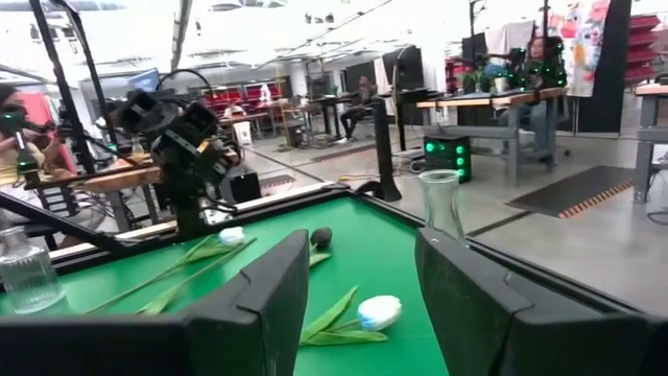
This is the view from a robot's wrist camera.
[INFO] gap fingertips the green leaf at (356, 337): 27.4 cm
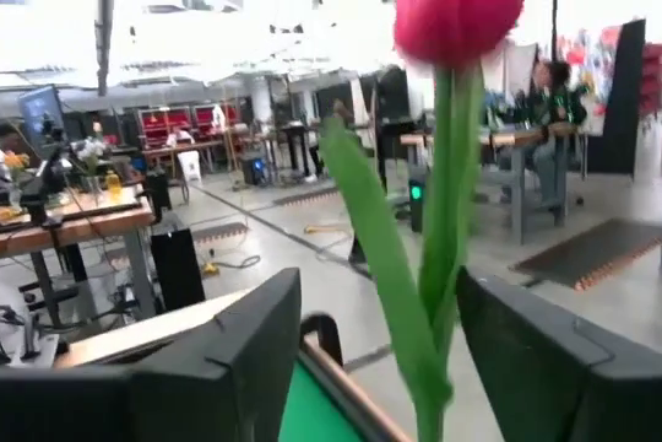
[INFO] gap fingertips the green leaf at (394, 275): 1.0 cm
